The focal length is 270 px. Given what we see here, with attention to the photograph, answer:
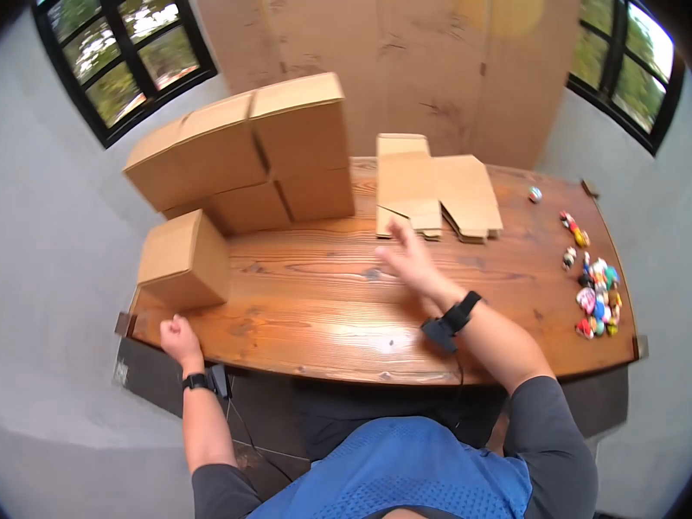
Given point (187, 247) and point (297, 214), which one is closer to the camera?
point (187, 247)

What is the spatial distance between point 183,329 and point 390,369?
40.9 cm

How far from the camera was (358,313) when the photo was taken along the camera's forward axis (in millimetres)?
505

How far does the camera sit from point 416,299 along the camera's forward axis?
1.677 ft

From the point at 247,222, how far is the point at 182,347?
322mm

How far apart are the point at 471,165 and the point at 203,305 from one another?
2.472ft

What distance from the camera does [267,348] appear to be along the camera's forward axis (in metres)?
0.484

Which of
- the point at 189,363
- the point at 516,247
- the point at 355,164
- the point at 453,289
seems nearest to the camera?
the point at 453,289

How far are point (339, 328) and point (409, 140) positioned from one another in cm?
59.4

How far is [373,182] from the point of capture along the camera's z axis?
2.221 feet

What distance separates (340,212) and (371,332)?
11.06 inches

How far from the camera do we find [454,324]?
38.8cm

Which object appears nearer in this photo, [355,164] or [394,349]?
[394,349]

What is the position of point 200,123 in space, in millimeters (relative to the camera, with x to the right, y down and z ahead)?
(-271, -261, 399)

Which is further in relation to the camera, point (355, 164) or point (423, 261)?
point (355, 164)

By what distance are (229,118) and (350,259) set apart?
1.235 feet

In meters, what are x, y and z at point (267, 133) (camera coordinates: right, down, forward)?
(-0.136, -0.224, 0.418)

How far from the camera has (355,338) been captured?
1.559ft

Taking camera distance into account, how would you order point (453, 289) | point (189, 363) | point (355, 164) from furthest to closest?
point (355, 164), point (189, 363), point (453, 289)

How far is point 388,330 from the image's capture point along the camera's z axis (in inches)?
18.94

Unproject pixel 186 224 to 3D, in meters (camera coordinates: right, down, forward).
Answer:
(-0.319, -0.075, 0.463)

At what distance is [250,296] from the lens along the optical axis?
0.545 metres

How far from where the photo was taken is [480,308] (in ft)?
1.178
